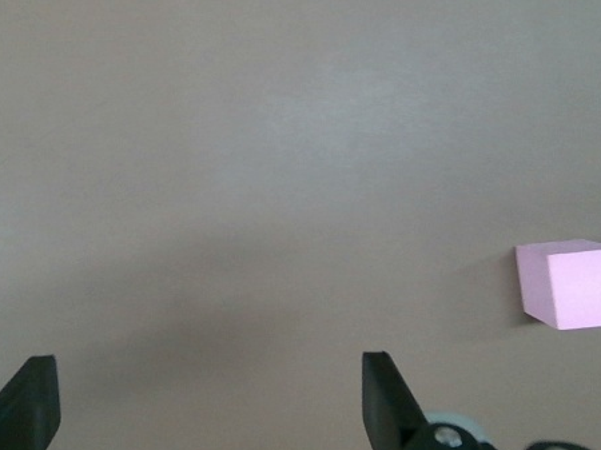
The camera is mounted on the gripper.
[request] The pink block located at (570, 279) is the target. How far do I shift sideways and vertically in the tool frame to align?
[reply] Right 0.27 m, then down 0.06 m.
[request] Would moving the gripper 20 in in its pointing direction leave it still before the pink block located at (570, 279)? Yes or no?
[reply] No.
